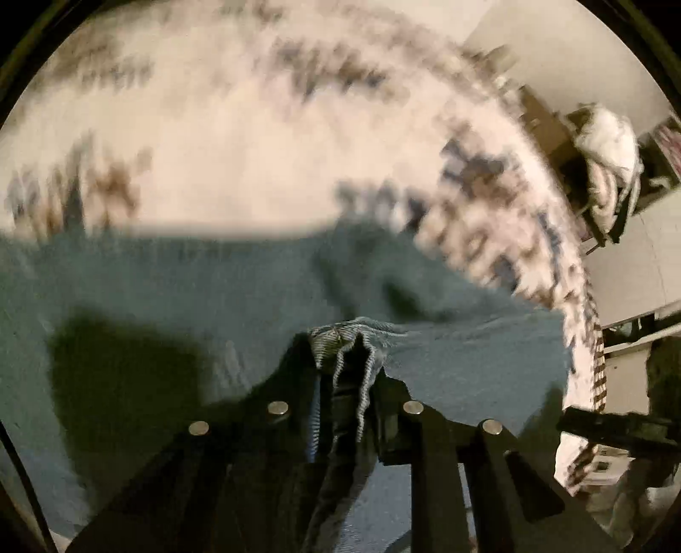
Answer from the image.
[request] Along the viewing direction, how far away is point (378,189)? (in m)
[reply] 0.177m.
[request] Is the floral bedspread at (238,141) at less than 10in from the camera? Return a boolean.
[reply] True
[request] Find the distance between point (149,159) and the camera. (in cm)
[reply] 12.0cm.
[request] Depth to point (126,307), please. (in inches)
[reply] 3.9in.
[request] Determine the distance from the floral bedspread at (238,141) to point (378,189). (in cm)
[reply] 10.5cm.
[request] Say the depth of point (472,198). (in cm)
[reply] 22.7cm.
